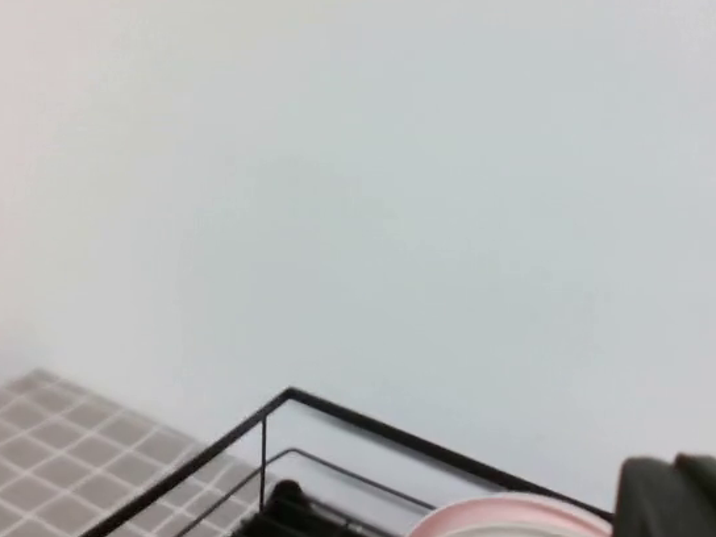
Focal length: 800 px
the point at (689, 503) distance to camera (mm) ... 97
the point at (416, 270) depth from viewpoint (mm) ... 584
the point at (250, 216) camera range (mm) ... 647
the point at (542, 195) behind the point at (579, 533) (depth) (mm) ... 109
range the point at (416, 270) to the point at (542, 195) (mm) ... 112
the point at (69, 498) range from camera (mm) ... 698
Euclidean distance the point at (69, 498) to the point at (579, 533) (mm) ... 472
